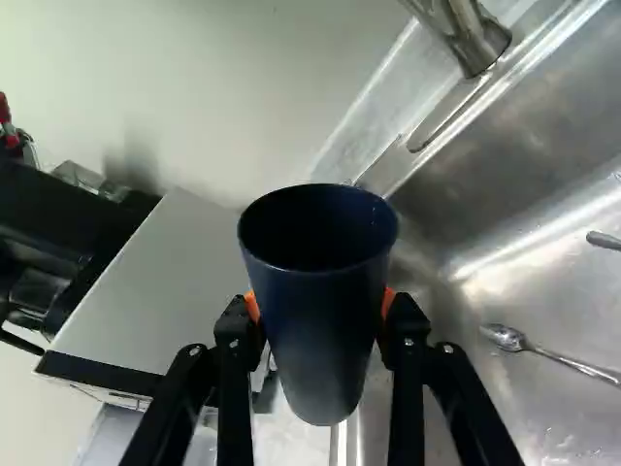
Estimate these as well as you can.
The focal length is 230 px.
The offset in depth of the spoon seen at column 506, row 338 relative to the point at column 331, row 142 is -5.2 in.
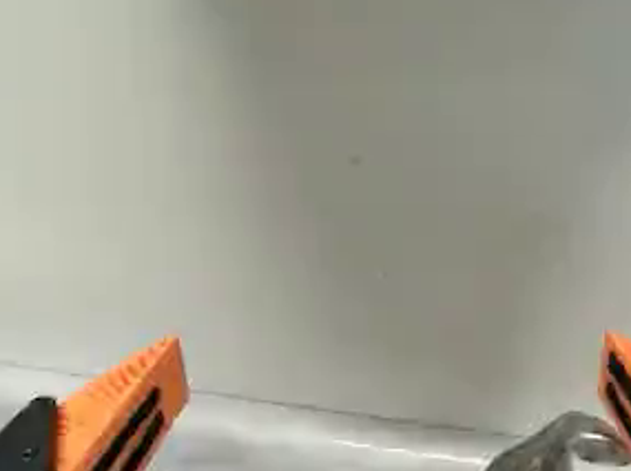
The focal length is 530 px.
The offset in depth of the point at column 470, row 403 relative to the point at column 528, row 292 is 2.3 in.
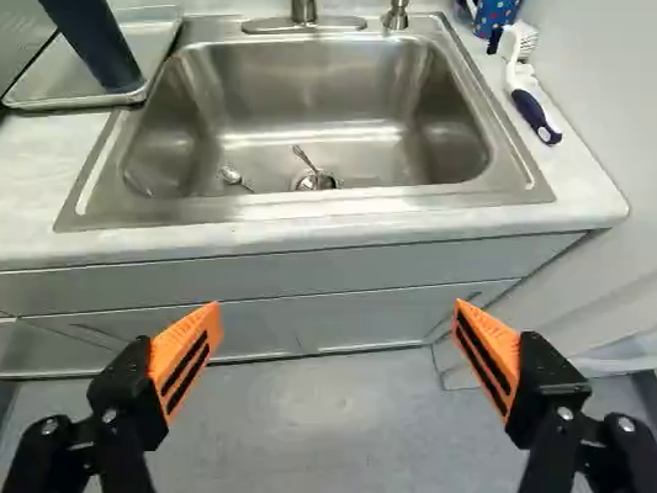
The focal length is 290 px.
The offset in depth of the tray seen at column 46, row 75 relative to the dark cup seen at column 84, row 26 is 4.5 in.
